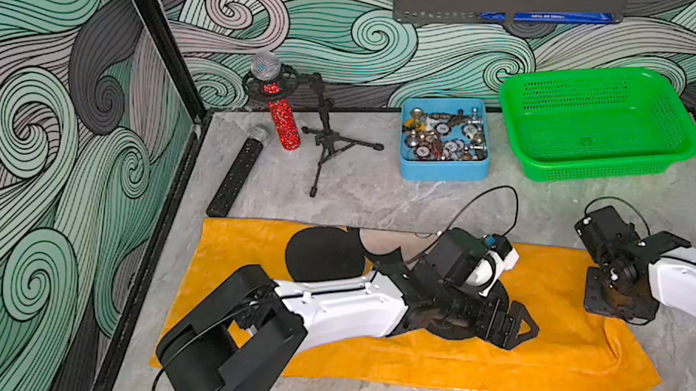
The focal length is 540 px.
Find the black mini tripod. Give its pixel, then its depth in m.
(329, 142), 1.093 m
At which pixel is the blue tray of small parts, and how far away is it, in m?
(446, 139), 1.173 m
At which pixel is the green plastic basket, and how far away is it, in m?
(603, 124), 1.197 m
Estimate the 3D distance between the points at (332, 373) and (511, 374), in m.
0.283
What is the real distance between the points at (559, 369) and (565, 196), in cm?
35.5
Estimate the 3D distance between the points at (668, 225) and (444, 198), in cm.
43.8
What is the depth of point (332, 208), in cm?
106.7
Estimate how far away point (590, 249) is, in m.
0.751
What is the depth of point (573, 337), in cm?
88.6
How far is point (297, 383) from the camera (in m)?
0.850
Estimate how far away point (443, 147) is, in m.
1.159
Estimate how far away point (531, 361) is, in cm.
85.4
